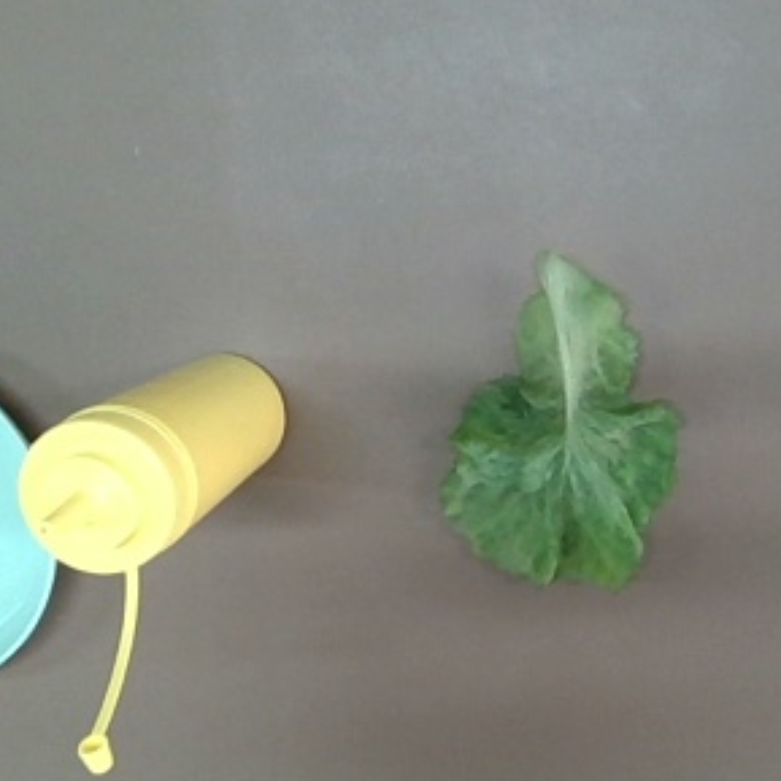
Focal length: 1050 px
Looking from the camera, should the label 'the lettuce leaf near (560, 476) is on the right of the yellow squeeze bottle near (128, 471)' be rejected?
No

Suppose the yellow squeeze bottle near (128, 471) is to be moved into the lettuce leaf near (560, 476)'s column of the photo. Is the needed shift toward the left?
No

